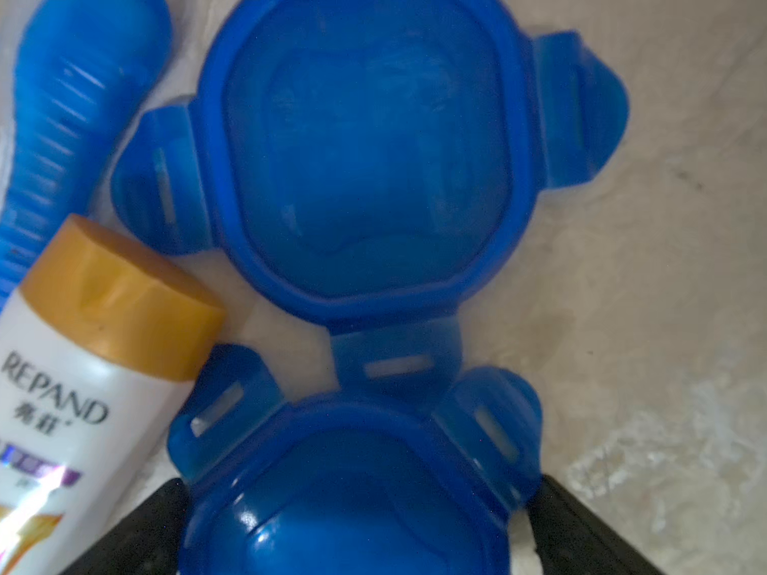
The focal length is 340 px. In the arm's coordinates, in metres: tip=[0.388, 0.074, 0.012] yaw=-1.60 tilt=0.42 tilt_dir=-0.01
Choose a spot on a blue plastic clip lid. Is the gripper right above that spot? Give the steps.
Blue plastic clip lid: pixel (346, 552)
Going straight down, the gripper lands at: (357, 497)
Error right in the picture ≈ -0.002 m
Error up in the picture ≈ -0.002 m
Picture right, in the arm's axes = (cos(yaw), sin(yaw)) = (cos(-1.60), sin(-1.60)) = (-0.029, -1.000)
Picture up, in the arm's axes = (-sin(yaw), cos(yaw)) = (1.000, -0.029)
Move = error right × picture right + error up × picture up = -0.002 × (-0.029, -1.000) + (-0.002) × (1.000, -0.029) = (-0.002, 0.002) m
Goal = tip + move = (0.388, 0.074) + (-0.002, 0.002) = (0.386, 0.076) m
Length of the move = √((-0.002)² + 0.002²) = 0.003 m
Lined up (within 0.02 m)? 0.003 < 0.02, so yes
